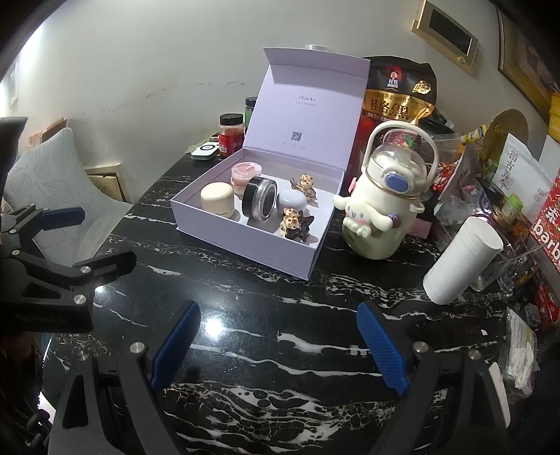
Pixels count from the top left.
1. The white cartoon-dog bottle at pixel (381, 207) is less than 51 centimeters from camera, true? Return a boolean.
True
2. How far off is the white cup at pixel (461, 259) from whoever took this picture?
About 20.3 centimeters.
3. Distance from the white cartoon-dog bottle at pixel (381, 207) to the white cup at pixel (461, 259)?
About 13.6 centimeters.
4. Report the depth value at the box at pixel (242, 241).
About 27.8 centimeters.
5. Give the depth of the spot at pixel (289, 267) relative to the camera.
About 27.3 centimeters.
